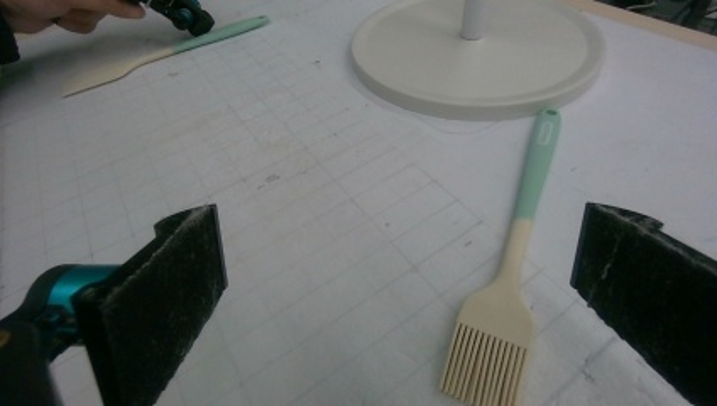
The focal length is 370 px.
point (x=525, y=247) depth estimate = 18.4cm
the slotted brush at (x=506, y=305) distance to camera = 16.1cm
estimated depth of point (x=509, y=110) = 25.0cm
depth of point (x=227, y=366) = 16.2cm
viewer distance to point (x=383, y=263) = 18.9cm
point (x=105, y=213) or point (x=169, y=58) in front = point (x=105, y=213)
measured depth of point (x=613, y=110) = 25.1cm
